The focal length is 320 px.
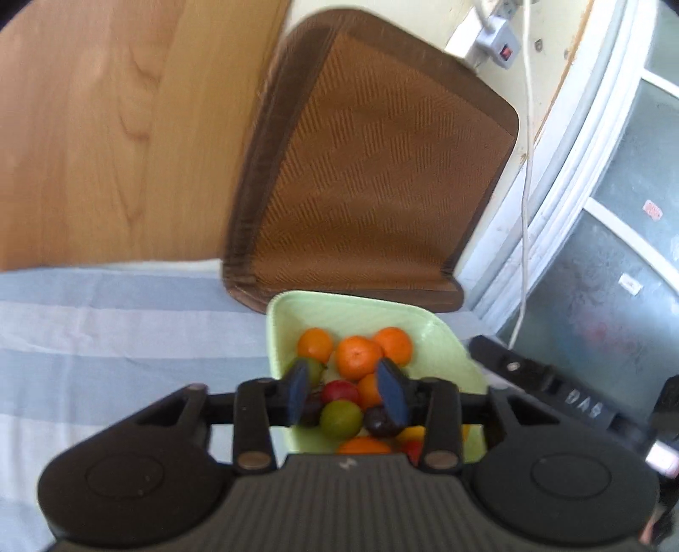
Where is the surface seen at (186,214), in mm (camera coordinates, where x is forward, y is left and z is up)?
(283, 162, 77)

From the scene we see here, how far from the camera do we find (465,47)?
24.4cm

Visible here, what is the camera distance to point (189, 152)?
0.243 meters

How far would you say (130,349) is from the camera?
205 millimetres

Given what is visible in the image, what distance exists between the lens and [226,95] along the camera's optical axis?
223mm

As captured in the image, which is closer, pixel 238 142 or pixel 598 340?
pixel 238 142

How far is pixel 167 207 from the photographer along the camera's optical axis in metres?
0.267

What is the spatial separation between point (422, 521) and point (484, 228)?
0.553 m

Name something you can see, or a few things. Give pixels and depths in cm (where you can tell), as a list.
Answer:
- dark plum (381, 422)
- green fruit (341, 420): 18.5 cm
- brown woven mat (365, 170): 32.4 cm
- red tomato (339, 391): 21.4 cm
- pale green bowl (365, 307): 28.4 cm
- white cable (526, 190)

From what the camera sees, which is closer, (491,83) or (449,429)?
(449,429)

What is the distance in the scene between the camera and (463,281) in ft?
1.883

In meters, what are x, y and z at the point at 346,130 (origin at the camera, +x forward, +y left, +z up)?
(0.280, 0.001, 0.155)

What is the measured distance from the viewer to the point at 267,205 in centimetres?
30.4

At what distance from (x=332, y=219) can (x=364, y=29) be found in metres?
0.208

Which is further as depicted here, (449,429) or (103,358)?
(103,358)

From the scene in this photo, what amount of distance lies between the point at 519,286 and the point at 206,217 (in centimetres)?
47.9

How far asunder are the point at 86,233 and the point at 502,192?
592 millimetres

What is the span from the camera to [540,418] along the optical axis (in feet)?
0.243
